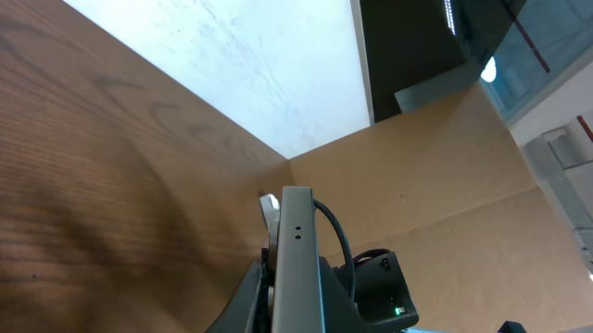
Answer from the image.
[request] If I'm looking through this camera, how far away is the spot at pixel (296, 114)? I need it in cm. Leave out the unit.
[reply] 89.4
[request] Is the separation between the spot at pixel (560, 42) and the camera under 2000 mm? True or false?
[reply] false
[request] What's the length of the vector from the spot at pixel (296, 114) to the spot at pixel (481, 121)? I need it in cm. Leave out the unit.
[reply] 67.3
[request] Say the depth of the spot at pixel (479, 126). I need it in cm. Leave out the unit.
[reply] 105.7
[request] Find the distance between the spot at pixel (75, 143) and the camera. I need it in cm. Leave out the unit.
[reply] 31.7
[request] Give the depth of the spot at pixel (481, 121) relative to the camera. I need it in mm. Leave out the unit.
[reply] 1059
